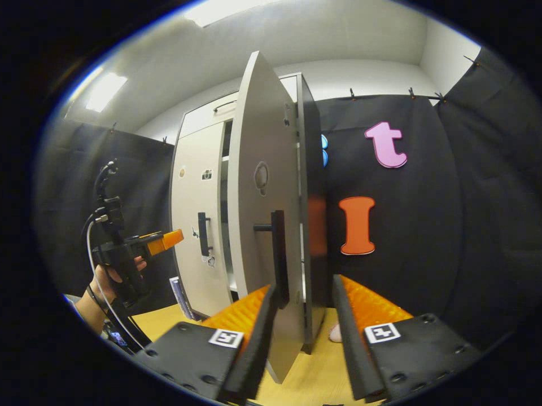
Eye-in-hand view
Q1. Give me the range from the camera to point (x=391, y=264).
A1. 64.7 cm

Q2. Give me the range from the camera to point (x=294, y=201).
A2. 39.7 cm

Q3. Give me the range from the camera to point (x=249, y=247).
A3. 20.8 cm

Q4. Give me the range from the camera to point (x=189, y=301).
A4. 56.1 cm

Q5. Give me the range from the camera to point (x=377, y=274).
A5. 67.4 cm

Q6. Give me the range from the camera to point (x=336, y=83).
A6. 99.6 cm

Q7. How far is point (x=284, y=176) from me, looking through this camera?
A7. 34.3 cm

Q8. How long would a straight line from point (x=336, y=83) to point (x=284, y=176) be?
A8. 123.2 cm

